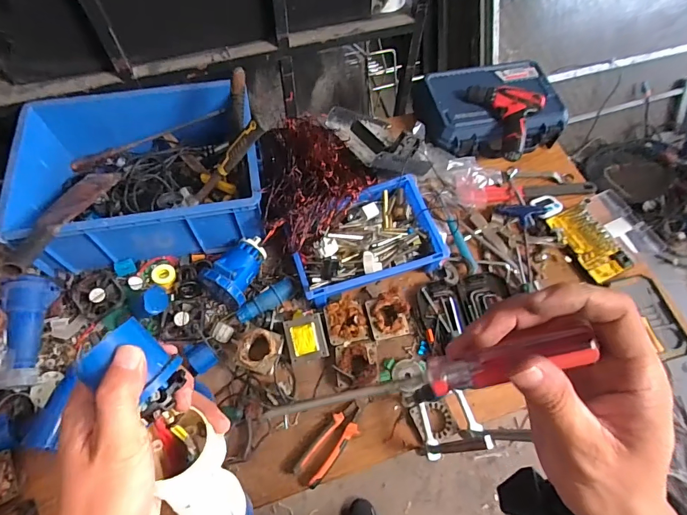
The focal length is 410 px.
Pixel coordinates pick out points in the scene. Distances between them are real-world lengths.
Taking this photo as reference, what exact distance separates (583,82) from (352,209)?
1.723 m

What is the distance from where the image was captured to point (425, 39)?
2.021 m

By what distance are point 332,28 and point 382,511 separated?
4.832ft

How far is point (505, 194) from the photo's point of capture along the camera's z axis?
41.98 inches

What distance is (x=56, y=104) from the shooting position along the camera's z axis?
0.916m

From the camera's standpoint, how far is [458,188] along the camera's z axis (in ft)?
3.362

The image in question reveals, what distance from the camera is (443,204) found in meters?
0.965

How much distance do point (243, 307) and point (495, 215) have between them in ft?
2.071

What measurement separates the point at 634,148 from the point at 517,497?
100.31 inches

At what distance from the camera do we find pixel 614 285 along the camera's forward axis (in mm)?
940

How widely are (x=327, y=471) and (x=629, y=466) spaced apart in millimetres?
649

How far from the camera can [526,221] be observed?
0.980 meters

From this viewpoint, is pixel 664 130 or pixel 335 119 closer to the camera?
pixel 335 119

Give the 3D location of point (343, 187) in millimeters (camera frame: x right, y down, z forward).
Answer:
(-1, -149, 866)

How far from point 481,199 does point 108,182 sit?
2.848 ft

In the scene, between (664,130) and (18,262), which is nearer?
(18,262)

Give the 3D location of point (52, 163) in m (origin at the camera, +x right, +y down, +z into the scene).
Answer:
(-0.670, -0.217, 0.932)

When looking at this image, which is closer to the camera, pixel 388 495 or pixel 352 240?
pixel 352 240

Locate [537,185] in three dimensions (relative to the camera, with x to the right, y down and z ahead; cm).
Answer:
(50.2, -18.5, 104.8)

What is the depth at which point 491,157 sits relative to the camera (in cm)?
108.2

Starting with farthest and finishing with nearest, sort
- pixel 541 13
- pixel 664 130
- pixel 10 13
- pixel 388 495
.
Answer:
1. pixel 664 130
2. pixel 541 13
3. pixel 388 495
4. pixel 10 13

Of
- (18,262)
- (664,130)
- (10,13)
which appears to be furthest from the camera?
(664,130)

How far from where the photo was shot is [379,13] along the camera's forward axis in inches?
42.01
